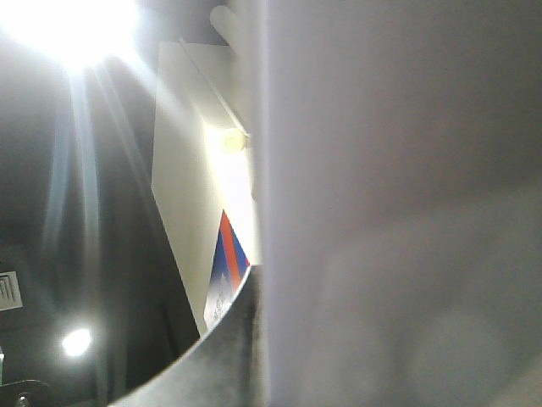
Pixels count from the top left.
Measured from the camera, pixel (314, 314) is 2.6 inches away.
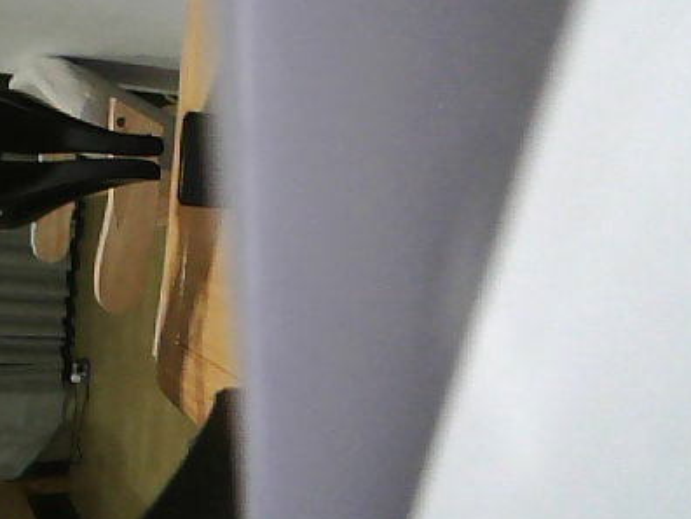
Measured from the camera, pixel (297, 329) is 2.5 inches away.
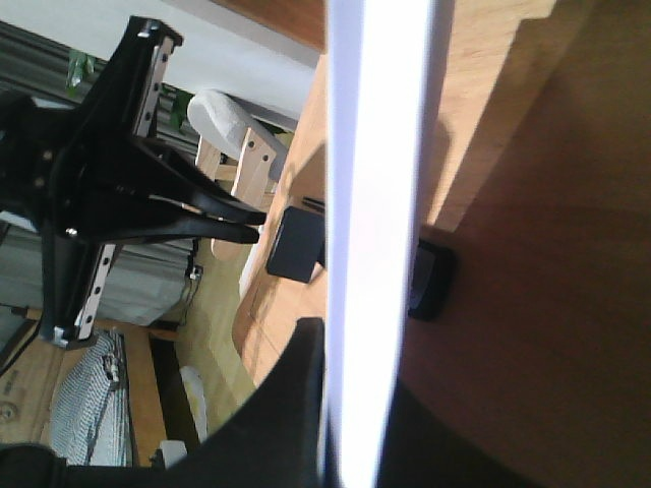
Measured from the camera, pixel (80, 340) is 9.9 inches away.
